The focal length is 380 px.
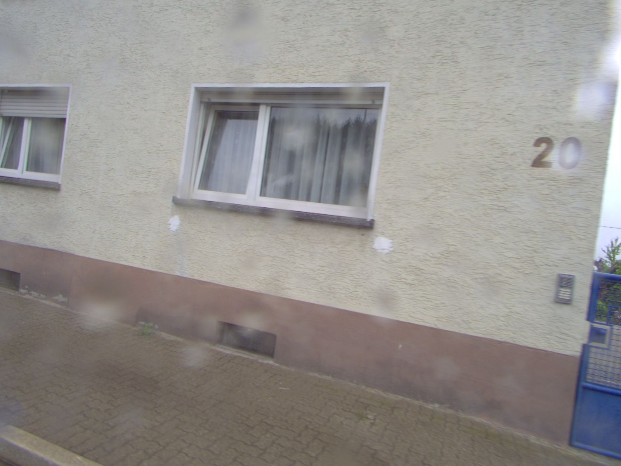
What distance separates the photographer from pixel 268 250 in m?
4.36

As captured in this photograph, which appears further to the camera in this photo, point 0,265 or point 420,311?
point 0,265

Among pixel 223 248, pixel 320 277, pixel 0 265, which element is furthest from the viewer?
pixel 0 265

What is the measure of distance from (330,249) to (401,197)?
0.91 m

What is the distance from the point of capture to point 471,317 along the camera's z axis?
11.7 ft

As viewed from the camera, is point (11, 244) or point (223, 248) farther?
point (11, 244)

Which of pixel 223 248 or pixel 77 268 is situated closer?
pixel 223 248

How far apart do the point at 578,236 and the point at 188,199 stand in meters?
4.26

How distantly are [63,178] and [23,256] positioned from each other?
4.29 ft

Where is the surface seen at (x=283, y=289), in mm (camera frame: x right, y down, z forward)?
(-294, 610, 4261)

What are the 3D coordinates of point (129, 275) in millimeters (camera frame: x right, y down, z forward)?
(-2358, 528, 5005)

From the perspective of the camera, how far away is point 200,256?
15.3 ft

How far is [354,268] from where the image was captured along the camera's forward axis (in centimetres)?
399

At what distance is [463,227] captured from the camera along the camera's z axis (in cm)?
365

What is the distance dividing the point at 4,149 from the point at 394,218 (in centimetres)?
653

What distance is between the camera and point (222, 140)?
17.3 feet

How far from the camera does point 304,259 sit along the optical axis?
4.21 m

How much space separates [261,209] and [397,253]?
1605 millimetres

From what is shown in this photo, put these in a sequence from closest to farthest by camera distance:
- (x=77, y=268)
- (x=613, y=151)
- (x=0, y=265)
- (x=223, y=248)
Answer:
(x=613, y=151) < (x=223, y=248) < (x=77, y=268) < (x=0, y=265)

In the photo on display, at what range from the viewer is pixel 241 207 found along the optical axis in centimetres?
465

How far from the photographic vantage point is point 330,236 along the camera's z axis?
410cm

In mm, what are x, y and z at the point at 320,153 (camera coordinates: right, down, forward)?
(120, -944, 4752)

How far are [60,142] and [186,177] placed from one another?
299 cm
